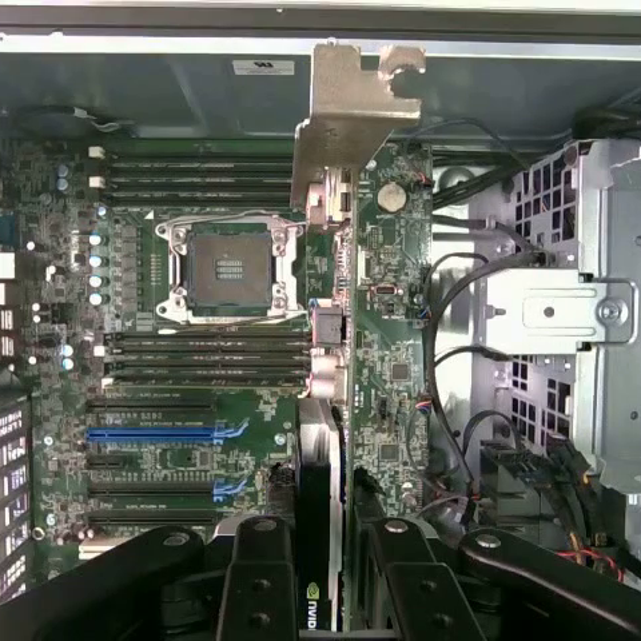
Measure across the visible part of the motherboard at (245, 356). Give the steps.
Actual size ≈ 28.7 cm
Endpoints: (17, 360), (421, 354)
Size in pixels = √((421 - 17)² + (360 - 354)²) = 404 px
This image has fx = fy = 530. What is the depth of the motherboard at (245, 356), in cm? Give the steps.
Distance from the camera = focal length × actual size / size in pixels = 530 × 28.7 / 404 = 37.7 cm
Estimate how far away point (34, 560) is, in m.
0.38
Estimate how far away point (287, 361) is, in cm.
37.2
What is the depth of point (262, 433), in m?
0.38
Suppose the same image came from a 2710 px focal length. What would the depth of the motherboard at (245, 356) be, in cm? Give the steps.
Distance from the camera = focal length × actual size / size in pixels = 2710 × 28.7 / 404 = 192.5 cm
